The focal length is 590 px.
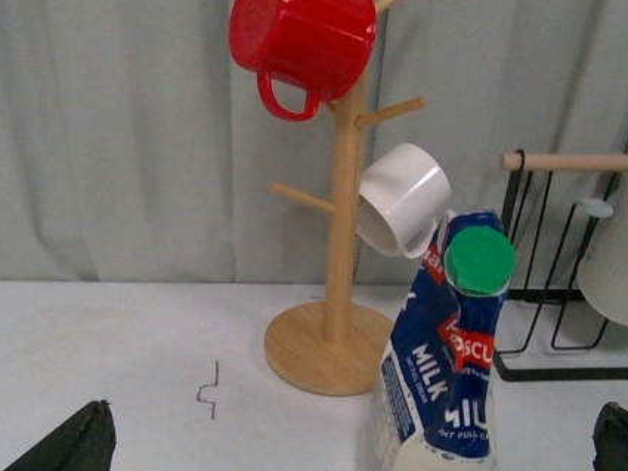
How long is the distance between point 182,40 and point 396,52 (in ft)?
0.56

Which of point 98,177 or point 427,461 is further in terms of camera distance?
point 98,177

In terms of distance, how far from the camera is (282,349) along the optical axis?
50.6 centimetres

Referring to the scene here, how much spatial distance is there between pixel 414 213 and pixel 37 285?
398 mm

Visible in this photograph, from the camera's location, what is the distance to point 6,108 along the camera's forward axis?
0.50 m

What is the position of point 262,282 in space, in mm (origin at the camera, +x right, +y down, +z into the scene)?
(-55, 51, 623)

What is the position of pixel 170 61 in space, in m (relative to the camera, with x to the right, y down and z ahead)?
(-0.118, -0.142, 0.490)

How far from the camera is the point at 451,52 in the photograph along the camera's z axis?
0.49 metres

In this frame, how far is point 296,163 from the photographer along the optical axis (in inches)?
21.01

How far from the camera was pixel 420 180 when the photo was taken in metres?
0.47

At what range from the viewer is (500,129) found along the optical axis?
0.54 m

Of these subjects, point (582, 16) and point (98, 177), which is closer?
point (582, 16)

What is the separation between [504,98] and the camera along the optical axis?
0.53 m

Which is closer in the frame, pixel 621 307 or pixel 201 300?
pixel 621 307

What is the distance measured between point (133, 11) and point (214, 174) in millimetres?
151

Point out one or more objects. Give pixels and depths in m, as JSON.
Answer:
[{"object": "milk", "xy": [438, 409], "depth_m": 0.289}]

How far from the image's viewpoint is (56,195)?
1.814 feet
